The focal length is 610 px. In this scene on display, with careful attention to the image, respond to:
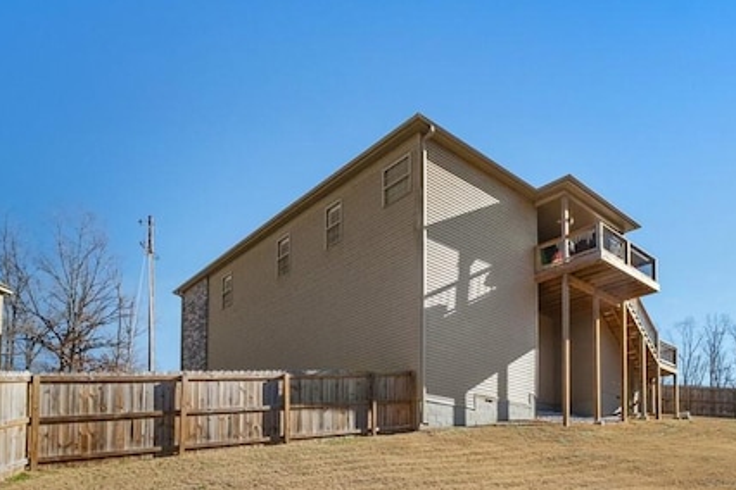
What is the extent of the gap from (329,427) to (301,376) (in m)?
1.26

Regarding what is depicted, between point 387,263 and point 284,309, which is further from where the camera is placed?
point 284,309

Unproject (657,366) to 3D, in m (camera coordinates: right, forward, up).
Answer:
(10.71, 21.43, -4.50)

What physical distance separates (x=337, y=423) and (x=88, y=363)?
83.3 feet

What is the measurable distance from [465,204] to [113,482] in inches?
411

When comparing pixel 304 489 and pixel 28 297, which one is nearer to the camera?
pixel 304 489

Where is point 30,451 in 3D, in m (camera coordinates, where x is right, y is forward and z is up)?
(-5.09, 9.86, -3.16)

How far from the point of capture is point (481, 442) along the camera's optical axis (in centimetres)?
1244

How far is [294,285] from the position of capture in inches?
831

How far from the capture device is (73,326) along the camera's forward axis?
33.5 meters

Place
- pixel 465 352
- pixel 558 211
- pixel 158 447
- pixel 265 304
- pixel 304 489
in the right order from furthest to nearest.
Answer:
pixel 265 304
pixel 558 211
pixel 465 352
pixel 158 447
pixel 304 489

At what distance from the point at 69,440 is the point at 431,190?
9.27 metres

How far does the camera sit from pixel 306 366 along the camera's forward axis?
1975cm

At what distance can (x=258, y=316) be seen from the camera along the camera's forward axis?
2373 cm

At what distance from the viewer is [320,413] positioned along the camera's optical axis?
43.0ft

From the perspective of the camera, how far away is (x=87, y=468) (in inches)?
396

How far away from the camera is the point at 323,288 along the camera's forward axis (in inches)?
755

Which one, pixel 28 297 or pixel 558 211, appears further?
pixel 28 297

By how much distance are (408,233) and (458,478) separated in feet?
24.0

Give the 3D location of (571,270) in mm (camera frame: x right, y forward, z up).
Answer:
(5558, 16235, -681)

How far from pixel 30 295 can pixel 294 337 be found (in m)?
20.0

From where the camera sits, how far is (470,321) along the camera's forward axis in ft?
51.1

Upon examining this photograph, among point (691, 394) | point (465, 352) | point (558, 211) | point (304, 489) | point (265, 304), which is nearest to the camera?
point (304, 489)
